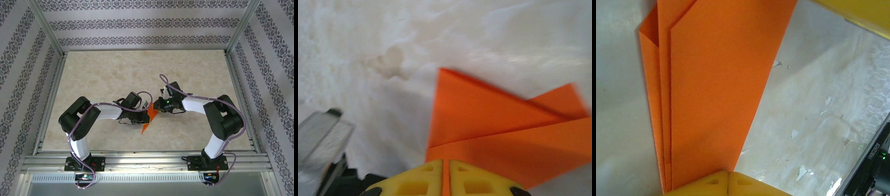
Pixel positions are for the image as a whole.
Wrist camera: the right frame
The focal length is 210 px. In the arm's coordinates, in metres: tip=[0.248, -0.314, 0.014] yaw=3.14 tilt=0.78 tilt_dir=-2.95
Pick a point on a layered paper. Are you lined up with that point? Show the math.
Layered paper: pixel (719, 82)
Spot straight below the gripper: (724, 180)
Gap right in the image ≈ -0.005 m
Gap up in the image ≈ 0.046 m
Image right, in the arm's axes = (cos(yaw), sin(yaw)) = (cos(3.14), sin(3.14)) = (-1.000, 0.002)
Image up, in the arm's axes = (-sin(yaw), cos(yaw)) = (-0.002, -1.000)
Move = gap right · image right + gap up · image up = -0.005 · (-1.000, 0.002) + 0.046 · (-0.002, -1.000) = (0.005, -0.046) m
Target = tip + move = (0.248, -0.314) + (0.005, -0.046) = (0.253, -0.360) m
Distance to move = √(0.005² + (-0.046)²) = 0.046 m
Lined up (within 0.02 m)? 0.046 ≥ 0.02, so no
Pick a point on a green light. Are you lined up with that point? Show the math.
Green light: pixel (883, 157)
Spot straight below the gripper: (724, 180)
Gap right in the image ≈ 0.319 m
Gap up in the image ≈ -0.115 m, after correcting for the viewing angle (in raw pixels, the point is above the landing spot)
Image right, in the arm's axes = (cos(yaw), sin(yaw)) = (cos(3.14), sin(3.14)) = (-1.000, 0.002)
Image up, in the arm's axes = (-sin(yaw), cos(yaw)) = (-0.002, -1.000)
Move = gap right · image right + gap up · image up = 0.319 · (-1.000, 0.002) + (-0.115) · (-0.002, -1.000) = (-0.319, 0.116) m
Target = tip + move = (0.248, -0.314) + (-0.319, 0.116) = (-0.071, -0.198) m
Distance to move = √((-0.319)² + 0.116²) = 0.339 m
Lined up (within 0.02 m)? 0.339 ≥ 0.02, so no
